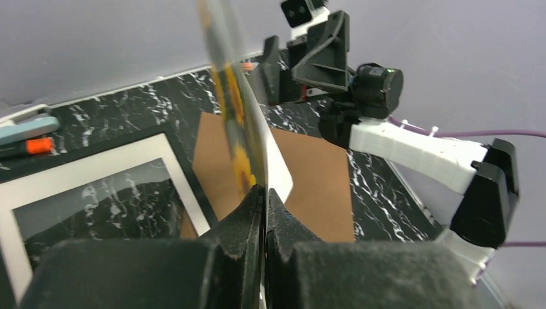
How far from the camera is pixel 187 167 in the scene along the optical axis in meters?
0.60

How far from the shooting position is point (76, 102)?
1.918 feet

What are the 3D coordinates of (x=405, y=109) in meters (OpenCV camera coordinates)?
(0.380, -0.133, 0.765)

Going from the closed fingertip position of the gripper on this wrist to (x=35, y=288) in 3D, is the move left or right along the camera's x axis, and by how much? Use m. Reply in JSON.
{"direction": "left", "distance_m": 0.023}

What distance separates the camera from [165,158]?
0.59 meters

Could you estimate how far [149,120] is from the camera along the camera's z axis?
2.048 ft

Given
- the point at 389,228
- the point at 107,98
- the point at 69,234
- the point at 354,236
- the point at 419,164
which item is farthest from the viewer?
the point at 389,228

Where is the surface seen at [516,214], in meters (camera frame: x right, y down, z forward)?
(0.596, 0.136, 0.659)

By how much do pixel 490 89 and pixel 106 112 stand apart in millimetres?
836

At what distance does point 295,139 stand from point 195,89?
0.934ft

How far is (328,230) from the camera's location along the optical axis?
0.66 metres

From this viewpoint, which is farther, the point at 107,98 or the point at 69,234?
the point at 107,98

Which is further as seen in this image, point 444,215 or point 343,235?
point 444,215

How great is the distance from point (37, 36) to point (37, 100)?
0.15 meters

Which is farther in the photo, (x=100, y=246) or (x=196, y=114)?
(x=196, y=114)

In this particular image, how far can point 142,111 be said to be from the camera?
62.7cm

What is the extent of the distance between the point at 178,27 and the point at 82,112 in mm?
274

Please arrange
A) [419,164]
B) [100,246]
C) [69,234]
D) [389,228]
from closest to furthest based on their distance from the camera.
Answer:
[100,246]
[419,164]
[69,234]
[389,228]

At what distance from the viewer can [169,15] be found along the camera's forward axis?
0.56 metres

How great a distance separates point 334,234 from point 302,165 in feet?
0.60

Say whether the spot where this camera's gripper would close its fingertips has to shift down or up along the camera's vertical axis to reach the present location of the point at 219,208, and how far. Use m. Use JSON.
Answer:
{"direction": "down", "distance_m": 0.090}

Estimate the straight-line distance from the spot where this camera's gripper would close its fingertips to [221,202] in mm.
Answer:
468

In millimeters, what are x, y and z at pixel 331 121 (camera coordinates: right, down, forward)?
(104, -58, 457)

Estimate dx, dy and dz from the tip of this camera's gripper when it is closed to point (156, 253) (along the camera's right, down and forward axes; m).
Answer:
(-0.011, -0.006, -0.117)

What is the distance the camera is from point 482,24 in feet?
1.85

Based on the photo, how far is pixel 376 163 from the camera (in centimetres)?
80.5

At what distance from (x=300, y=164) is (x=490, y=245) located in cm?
41.5
